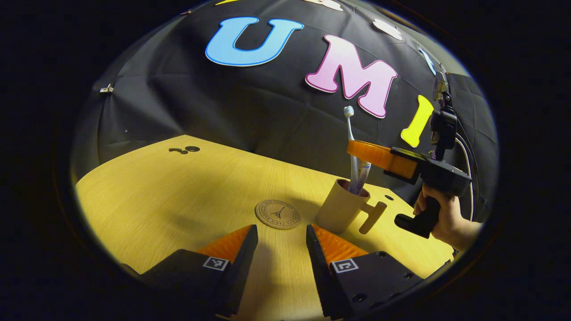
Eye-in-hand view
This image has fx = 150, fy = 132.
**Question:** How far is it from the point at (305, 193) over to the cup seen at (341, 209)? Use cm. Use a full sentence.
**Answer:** The vector from the point at (305, 193) to the cup seen at (341, 209) has a length of 15.2 centimetres.

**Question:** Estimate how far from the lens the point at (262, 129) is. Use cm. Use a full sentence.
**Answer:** The z-distance from the camera to the point at (262, 129) is 49.9 centimetres.

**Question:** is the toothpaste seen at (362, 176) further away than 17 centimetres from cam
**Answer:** Yes.

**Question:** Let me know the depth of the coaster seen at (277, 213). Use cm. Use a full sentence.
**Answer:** From the lens, the coaster seen at (277, 213) is about 24.7 centimetres away.

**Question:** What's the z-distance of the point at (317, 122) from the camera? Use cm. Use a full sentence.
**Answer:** In this image, the depth of the point at (317, 122) is roughly 48.1 centimetres.

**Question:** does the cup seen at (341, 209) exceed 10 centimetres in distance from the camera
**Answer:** Yes.

